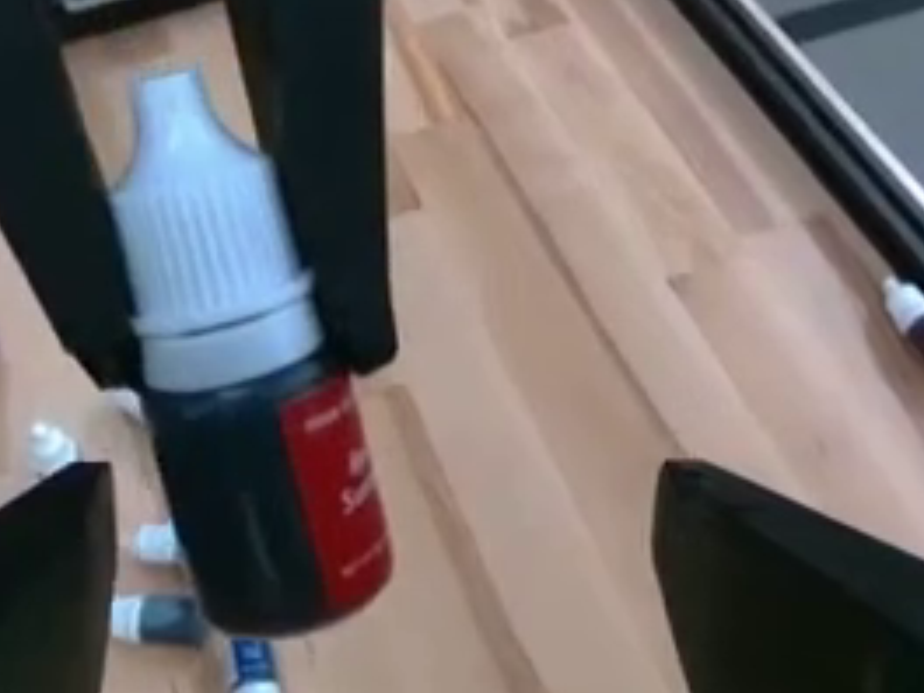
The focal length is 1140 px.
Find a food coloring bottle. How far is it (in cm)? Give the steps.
Location: (253, 407)
Opposite edges: (157, 76), (311, 629)
Size in the image = √((311 - 157)² + (629 - 76)²) = 574 px
True size ≈ 4.8 cm
Depth = focal length · true size / size in the image = 1140 · 4.8 / 574 = 9.5 cm
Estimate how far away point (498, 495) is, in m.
0.47
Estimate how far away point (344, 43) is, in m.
0.09
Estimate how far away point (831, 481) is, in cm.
45.9
